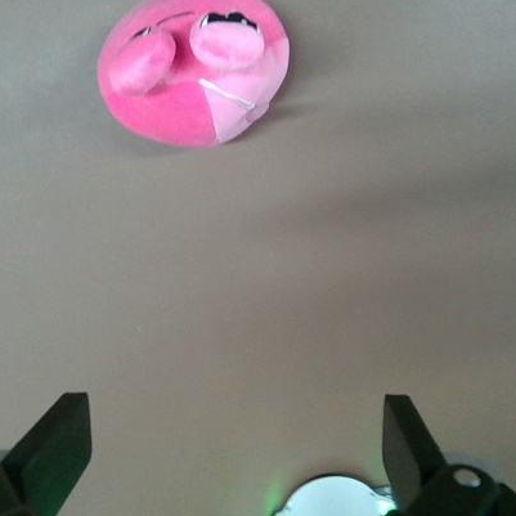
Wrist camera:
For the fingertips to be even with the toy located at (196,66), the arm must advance 26.0 centimetres.
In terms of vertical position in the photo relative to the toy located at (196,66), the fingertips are further down.
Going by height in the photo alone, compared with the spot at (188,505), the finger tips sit higher.
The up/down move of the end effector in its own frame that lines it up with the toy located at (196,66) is 18.0 centimetres up.
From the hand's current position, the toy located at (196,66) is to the left.
